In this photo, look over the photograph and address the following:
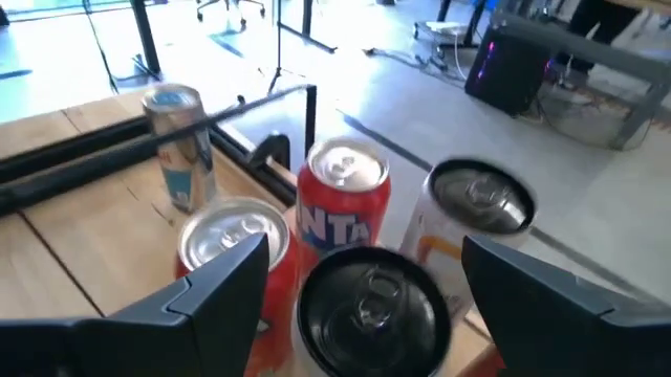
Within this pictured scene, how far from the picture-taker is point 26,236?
0.35m

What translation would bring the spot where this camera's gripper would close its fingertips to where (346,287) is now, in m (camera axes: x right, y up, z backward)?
(-0.009, -0.017, -0.013)

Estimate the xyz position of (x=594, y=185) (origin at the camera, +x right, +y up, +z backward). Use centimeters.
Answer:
(151.6, 2.2, -201.7)

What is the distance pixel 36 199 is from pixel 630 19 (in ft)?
9.74

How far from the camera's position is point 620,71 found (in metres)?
2.21

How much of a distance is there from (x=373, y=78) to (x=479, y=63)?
81.3 centimetres

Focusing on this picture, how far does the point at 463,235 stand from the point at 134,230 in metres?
0.35

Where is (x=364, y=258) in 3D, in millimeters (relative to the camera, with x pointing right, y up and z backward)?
(9, -27, -132)

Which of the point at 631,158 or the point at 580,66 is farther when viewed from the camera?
the point at 580,66

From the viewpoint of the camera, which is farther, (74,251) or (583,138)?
(583,138)

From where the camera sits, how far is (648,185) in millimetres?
2089

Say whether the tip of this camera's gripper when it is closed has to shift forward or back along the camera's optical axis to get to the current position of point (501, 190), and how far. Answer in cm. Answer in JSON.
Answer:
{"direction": "forward", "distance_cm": 6.5}

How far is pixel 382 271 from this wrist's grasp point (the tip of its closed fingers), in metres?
0.02

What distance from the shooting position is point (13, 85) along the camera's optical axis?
2.01 meters

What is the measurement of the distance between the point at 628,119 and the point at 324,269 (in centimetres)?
305.8

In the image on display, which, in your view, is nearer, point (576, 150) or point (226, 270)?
point (226, 270)

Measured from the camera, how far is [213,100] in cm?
219.7

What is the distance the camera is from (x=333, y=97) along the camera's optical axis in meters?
2.39

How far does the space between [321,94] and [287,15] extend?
1.55 metres

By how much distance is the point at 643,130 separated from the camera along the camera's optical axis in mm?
2577

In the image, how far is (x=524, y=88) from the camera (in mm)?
2445

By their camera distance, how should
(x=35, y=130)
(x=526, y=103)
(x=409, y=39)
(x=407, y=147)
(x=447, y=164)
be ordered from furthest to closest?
1. (x=409, y=39)
2. (x=526, y=103)
3. (x=407, y=147)
4. (x=35, y=130)
5. (x=447, y=164)

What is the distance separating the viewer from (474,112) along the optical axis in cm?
248.4

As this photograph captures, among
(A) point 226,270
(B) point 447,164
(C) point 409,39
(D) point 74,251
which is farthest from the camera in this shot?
(C) point 409,39

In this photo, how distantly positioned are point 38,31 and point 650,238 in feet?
13.78

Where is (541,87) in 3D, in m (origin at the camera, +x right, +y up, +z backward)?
(1.604, 0.818, -2.709)

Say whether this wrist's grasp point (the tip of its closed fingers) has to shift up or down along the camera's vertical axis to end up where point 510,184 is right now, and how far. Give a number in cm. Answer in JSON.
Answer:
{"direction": "up", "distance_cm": 2.1}
